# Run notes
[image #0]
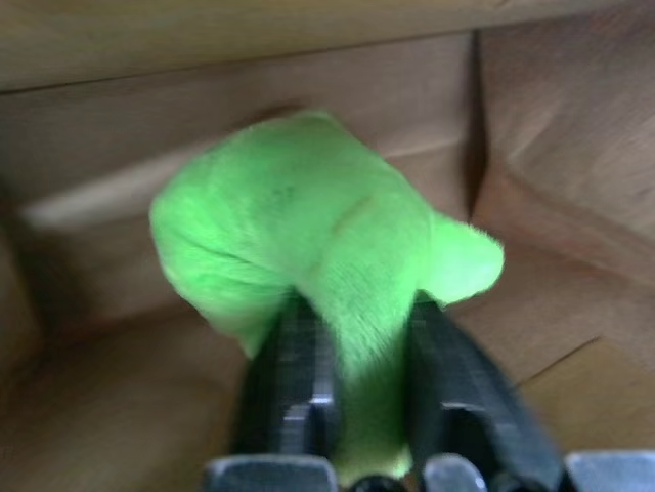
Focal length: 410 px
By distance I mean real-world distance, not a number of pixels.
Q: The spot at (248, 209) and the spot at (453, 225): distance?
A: Approx. 0.053 meters.
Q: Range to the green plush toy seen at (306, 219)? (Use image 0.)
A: Approx. 0.080 meters.
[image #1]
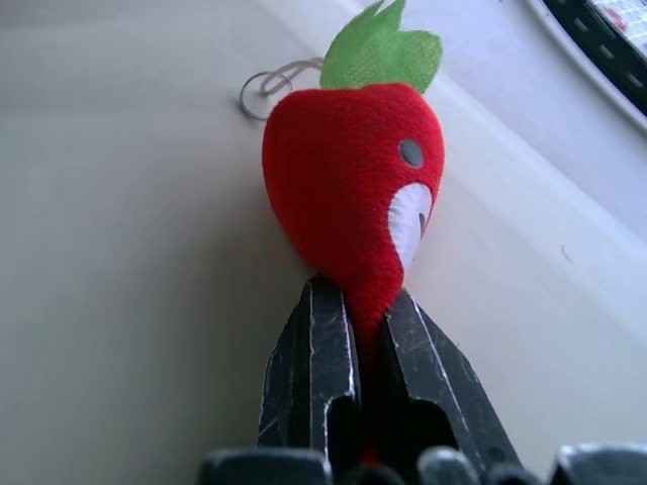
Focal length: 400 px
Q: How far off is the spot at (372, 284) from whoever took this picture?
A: Approx. 0.076 meters.
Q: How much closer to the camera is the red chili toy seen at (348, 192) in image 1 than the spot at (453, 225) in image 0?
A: 0.024 meters.
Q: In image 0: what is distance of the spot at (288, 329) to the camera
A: Approx. 0.069 meters.
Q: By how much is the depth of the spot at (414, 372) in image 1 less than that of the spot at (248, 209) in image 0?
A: 0.030 meters.
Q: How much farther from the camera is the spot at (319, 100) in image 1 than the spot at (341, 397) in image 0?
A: 0.023 meters.
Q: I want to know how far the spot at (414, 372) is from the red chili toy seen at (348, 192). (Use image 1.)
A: Approx. 0.038 meters.
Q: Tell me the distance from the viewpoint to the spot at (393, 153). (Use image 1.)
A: Approx. 0.085 meters.
